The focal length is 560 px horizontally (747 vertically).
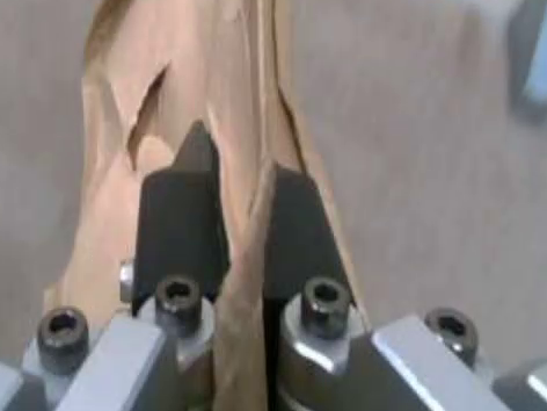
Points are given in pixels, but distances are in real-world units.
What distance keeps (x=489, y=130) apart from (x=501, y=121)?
21 millimetres

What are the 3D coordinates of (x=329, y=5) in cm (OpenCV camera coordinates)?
(5.5, -15.3, 59.0)

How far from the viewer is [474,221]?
50.1 centimetres

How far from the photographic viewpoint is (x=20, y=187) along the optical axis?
38.3 cm

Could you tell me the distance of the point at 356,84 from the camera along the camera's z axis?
1.783 ft

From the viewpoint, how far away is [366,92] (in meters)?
0.542

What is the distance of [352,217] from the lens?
1.525ft

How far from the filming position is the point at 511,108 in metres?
0.591

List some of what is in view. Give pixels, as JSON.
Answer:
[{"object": "paper bag", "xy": [214, 11]}]

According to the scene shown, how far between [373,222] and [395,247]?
0.022m

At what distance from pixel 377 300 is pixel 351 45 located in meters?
0.214

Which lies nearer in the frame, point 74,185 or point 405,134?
point 74,185

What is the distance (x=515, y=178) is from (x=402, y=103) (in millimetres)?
105

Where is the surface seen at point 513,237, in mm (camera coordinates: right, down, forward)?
(192, 18, 506)

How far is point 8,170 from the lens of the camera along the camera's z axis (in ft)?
1.267

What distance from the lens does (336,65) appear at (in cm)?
54.6
